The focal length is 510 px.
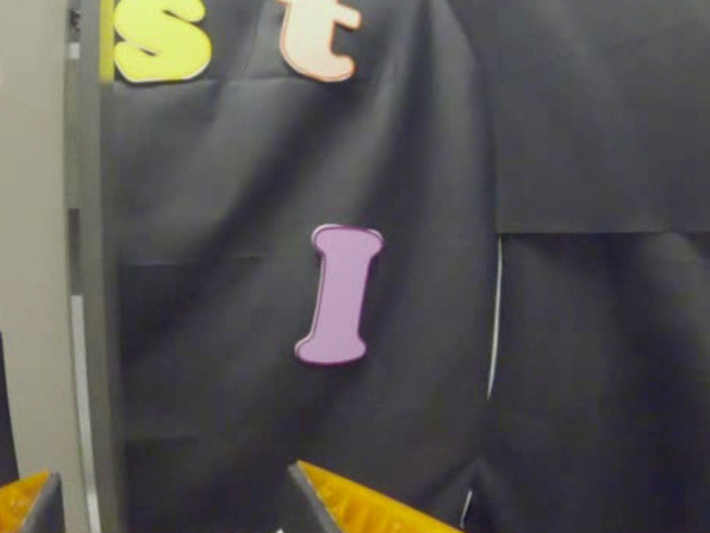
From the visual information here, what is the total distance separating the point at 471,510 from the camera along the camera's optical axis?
1061mm

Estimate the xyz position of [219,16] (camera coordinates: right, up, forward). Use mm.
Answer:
(-221, 575, 857)

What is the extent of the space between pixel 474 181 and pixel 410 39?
1.216 ft

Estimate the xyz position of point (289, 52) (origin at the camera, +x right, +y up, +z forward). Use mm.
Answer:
(-95, 482, 904)

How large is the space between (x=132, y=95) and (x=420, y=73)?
0.614m

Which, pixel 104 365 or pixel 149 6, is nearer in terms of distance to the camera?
pixel 104 365

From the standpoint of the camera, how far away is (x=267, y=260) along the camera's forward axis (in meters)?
0.901

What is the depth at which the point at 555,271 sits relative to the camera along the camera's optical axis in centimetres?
92.3

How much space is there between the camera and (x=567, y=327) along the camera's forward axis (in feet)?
2.938

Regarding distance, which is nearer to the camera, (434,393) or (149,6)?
(149,6)

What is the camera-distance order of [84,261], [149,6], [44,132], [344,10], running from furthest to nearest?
[344,10] → [149,6] → [84,261] → [44,132]

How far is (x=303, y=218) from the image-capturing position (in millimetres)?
924

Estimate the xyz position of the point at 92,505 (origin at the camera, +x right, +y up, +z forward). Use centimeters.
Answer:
(-18.7, -21.8, 30.4)

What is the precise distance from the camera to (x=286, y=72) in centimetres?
90.4

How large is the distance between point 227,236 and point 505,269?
0.592 meters

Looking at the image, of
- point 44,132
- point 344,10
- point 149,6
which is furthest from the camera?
point 344,10

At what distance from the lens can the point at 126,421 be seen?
0.815 metres

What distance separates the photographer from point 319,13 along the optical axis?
933 millimetres

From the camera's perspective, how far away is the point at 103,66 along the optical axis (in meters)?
0.311

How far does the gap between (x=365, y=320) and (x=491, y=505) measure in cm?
59.6

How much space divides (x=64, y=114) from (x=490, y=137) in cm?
94.4

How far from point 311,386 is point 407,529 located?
0.858 meters
